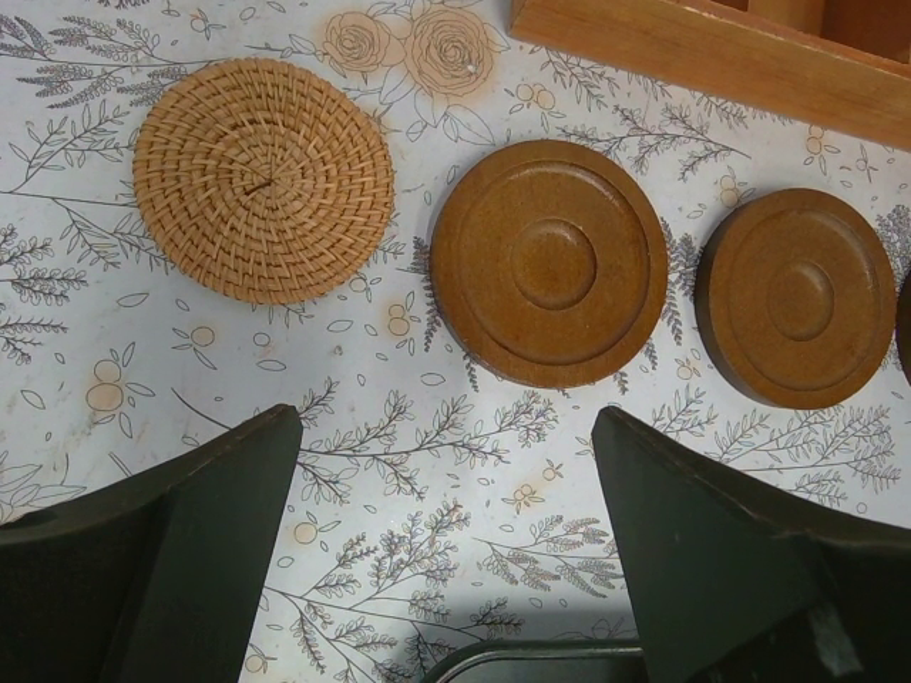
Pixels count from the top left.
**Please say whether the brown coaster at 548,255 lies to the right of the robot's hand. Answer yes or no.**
Yes

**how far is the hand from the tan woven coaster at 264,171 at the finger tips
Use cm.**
13.6 cm

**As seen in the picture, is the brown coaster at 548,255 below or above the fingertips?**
Above

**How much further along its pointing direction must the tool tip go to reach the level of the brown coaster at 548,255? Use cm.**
10.8 cm

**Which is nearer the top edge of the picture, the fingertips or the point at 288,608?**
The fingertips

